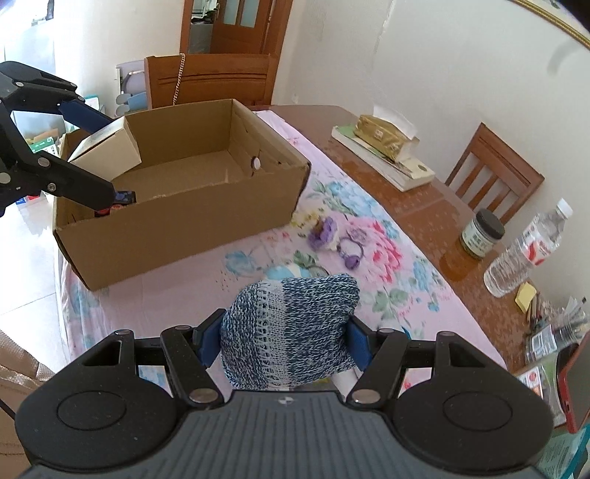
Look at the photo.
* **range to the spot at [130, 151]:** 131 mm
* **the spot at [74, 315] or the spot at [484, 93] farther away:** the spot at [484, 93]
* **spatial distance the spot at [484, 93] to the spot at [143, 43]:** 1930 mm
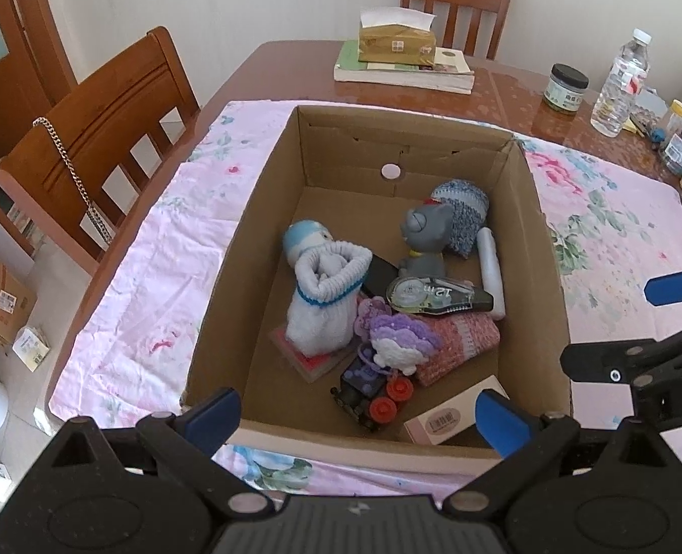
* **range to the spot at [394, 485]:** 245 mm
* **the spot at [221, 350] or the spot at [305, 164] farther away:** the spot at [305, 164]
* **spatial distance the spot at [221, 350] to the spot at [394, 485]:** 158 mm
